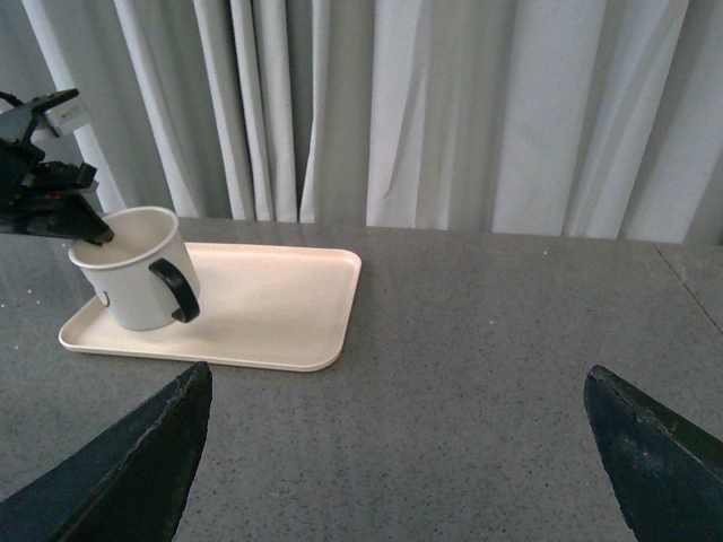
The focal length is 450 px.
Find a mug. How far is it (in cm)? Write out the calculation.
Position in the image: (141, 276)
Endpoints: (115, 214), (154, 327)
Span in pixels = sqrt((154 - 115)^2 + (327 - 214)^2) = 120 px
True span: about 11.7 cm
Distance = focal length * true span / span in pixels = 450 * 11.7 / 120 = 43.9 cm
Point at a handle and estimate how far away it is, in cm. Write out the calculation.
Position in the image: (162, 268)
Endpoints: (160, 258), (191, 320)
Span in pixels = sqrt((191 - 160)^2 + (320 - 258)^2) = 69 px
True span: about 6.4 cm
Distance = focal length * true span / span in pixels = 450 * 6.4 / 69 = 41.7 cm
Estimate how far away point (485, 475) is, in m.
0.339
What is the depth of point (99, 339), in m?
0.484
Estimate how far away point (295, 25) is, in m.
0.570
